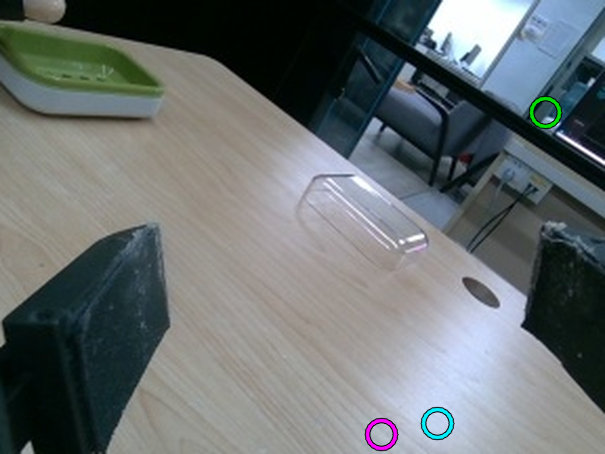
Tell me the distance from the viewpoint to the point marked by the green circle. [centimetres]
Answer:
354
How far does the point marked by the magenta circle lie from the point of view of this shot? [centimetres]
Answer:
27
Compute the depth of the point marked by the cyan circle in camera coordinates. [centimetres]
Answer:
29
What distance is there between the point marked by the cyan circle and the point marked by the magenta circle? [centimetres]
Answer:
5
